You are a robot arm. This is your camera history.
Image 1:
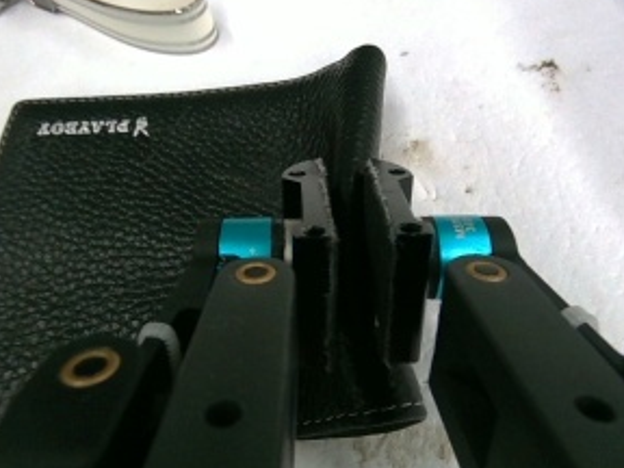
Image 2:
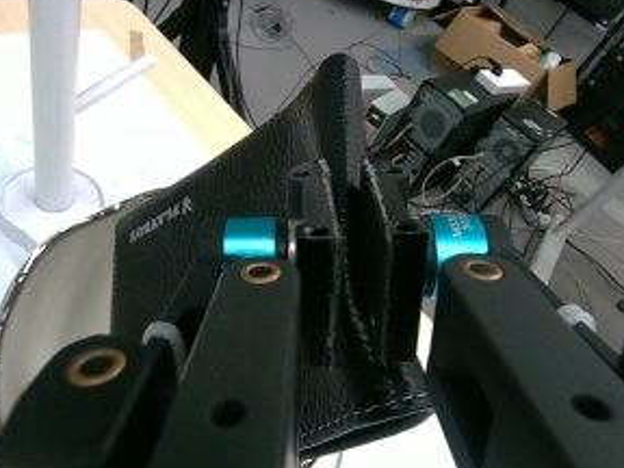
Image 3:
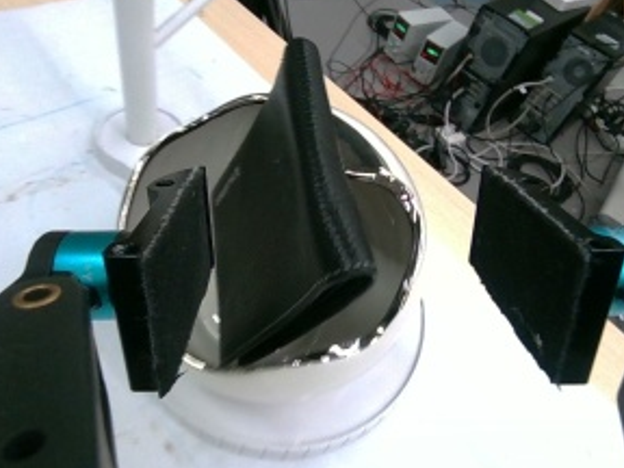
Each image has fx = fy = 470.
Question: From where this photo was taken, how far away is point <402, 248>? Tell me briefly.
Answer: Approximately 181 millimetres.

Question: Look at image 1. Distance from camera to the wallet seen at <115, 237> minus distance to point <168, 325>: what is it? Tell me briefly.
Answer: The gap is 41 millimetres.

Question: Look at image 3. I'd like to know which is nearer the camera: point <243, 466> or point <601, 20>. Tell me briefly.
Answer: Point <243, 466> is closer to the camera.

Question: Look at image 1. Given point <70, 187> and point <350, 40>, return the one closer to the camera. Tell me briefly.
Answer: Point <70, 187> is in front.

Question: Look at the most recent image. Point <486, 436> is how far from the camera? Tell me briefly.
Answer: 253 millimetres.

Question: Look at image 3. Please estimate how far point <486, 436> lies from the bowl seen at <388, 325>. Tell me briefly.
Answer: Around 128 millimetres.

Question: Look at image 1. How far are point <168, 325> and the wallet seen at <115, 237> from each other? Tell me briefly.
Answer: roughly 50 millimetres

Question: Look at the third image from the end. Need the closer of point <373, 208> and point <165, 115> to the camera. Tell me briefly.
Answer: Point <373, 208>, it seems.

